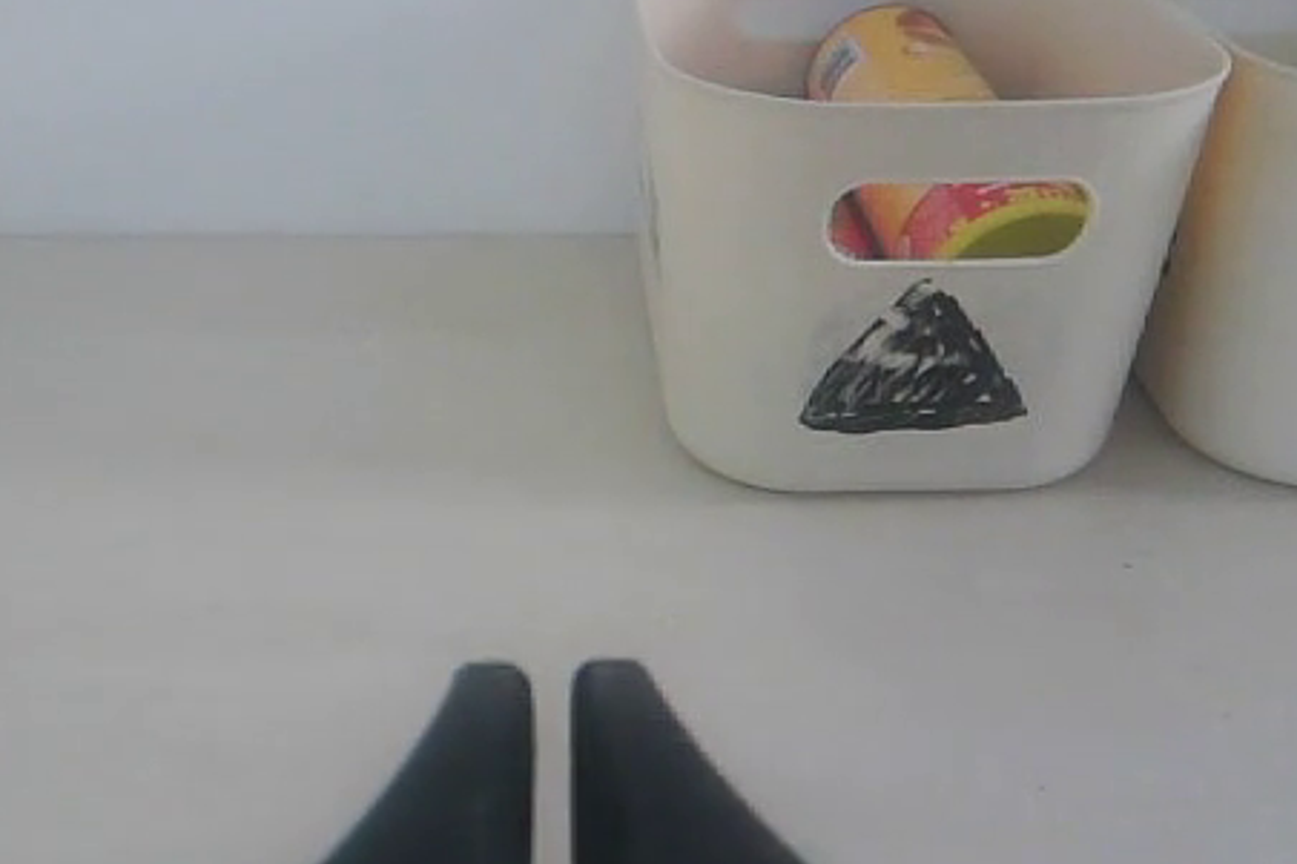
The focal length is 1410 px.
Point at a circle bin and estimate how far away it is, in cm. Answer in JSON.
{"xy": [985, 368], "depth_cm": 45.4}
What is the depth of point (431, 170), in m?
0.68
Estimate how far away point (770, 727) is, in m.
0.39
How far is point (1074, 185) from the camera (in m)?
0.42
